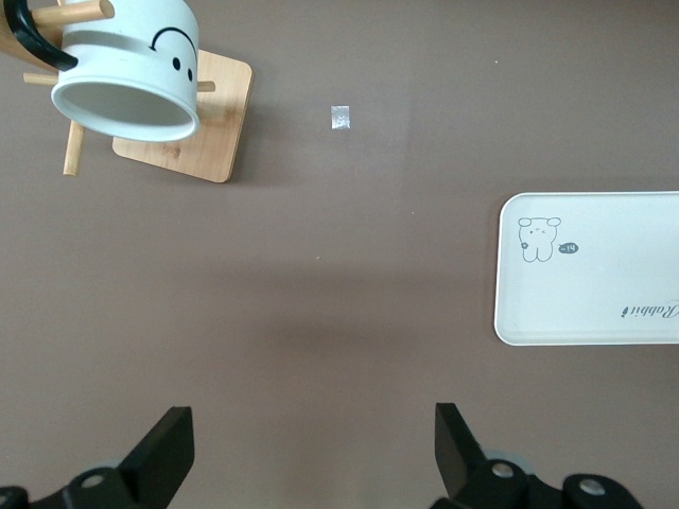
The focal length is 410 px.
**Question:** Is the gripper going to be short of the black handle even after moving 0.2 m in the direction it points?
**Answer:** No.

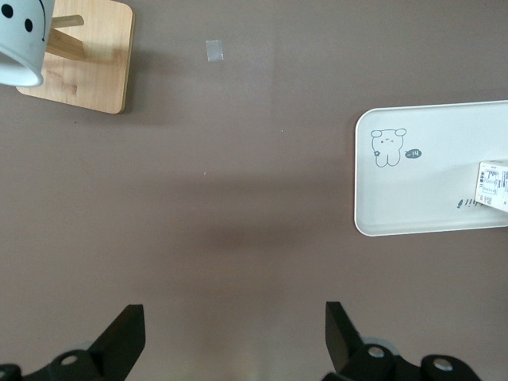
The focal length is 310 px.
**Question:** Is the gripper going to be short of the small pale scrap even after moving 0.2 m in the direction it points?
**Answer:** Yes.

